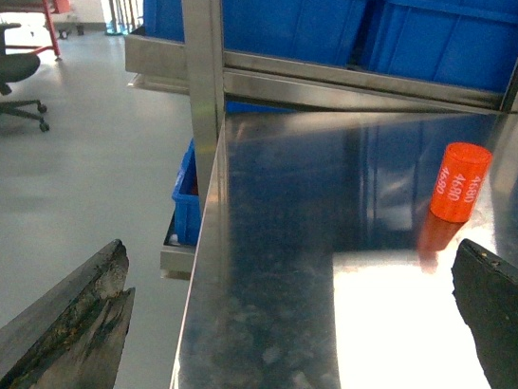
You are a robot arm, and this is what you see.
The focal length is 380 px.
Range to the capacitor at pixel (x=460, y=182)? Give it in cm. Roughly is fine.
42
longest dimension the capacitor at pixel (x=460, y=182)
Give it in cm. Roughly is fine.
10
